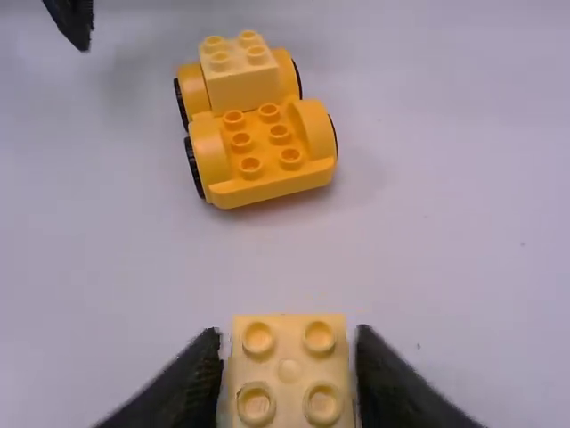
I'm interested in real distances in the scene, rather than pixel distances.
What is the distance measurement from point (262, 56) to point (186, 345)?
0.401 feet

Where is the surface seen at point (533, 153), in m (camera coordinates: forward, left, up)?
(0.173, -0.124, 0.032)

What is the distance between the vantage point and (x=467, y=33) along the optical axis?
0.25m

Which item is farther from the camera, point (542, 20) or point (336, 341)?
point (542, 20)

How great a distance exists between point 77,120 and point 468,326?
0.735ft

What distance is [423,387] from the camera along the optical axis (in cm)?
6.2

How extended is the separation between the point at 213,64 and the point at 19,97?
154 mm

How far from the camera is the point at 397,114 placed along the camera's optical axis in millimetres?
196

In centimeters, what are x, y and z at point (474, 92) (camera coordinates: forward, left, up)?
(20.8, -11.3, 7.5)

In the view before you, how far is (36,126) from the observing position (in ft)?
0.66

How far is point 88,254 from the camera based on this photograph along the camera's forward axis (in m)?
0.14

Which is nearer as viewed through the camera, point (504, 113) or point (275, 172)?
point (275, 172)

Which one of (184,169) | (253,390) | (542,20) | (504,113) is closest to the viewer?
(253,390)

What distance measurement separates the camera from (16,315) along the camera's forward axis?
0.13m

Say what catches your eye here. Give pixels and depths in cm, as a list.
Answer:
- small block (289,392): 8.9 cm

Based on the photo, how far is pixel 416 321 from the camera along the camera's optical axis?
0.401 ft

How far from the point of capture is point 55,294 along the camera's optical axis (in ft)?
0.44

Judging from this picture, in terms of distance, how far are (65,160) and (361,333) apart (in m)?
0.17
